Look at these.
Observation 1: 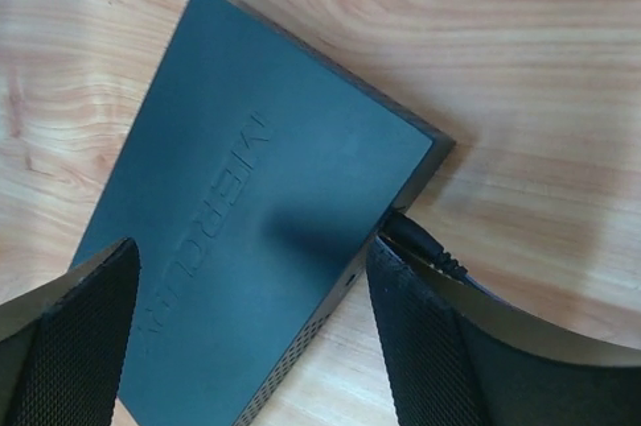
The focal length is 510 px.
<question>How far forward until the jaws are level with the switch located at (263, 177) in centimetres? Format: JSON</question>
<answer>{"estimate_cm": 2.9}</answer>
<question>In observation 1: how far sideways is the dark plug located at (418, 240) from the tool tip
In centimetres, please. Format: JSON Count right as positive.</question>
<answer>{"right_cm": 4.8}</answer>
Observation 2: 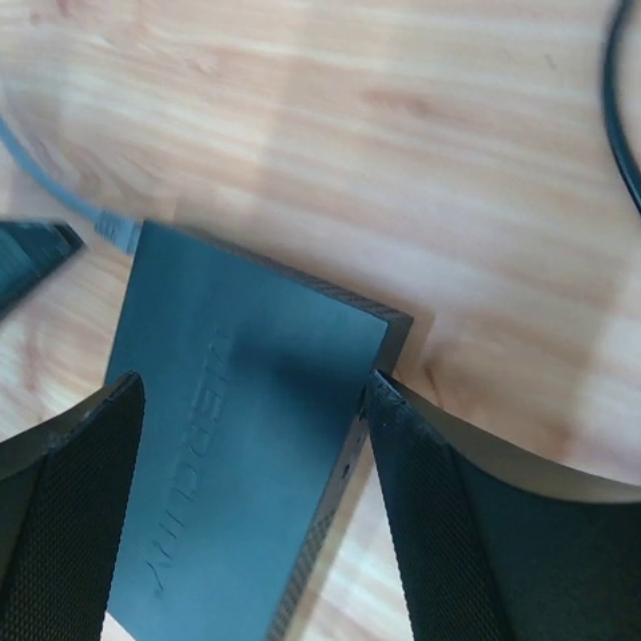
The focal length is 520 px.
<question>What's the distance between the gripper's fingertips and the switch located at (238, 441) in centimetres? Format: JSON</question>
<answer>{"estimate_cm": 3.1}</answer>
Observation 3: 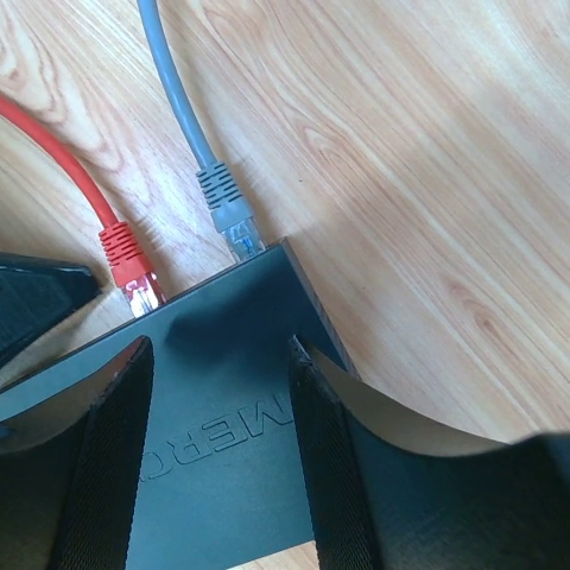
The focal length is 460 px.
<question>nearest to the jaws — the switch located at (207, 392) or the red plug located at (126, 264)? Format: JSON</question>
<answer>{"estimate": "switch"}</answer>
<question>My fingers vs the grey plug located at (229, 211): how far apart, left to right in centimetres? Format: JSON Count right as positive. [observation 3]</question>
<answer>{"right_cm": 0.3}</answer>
